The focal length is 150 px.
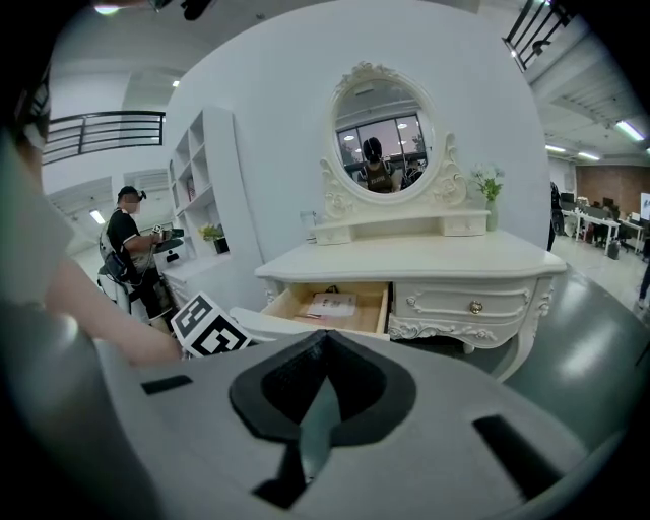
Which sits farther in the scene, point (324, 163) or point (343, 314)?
point (324, 163)

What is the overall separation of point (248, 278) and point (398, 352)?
3.907ft

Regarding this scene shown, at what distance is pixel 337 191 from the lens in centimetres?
72.7

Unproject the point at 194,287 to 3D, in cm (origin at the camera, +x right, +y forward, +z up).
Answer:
(-77.3, 70.9, -18.8)

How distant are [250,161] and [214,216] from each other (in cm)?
74.8

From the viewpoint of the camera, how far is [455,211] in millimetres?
471

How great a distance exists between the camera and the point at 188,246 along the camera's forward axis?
1336 mm

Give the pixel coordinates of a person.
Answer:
(130, 245)

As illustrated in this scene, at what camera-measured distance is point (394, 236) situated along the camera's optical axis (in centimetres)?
65.3

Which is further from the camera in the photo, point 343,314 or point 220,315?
point 343,314

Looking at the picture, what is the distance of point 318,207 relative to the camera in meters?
0.843

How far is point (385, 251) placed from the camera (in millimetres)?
488

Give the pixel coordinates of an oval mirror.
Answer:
(381, 142)

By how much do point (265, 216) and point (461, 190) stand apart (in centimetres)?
115.0

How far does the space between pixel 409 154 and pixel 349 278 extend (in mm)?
635

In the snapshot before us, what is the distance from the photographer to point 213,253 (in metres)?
1.236

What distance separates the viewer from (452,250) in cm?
38.1

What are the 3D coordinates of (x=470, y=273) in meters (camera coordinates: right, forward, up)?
(0.305, 0.258, -0.039)

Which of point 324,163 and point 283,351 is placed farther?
point 324,163
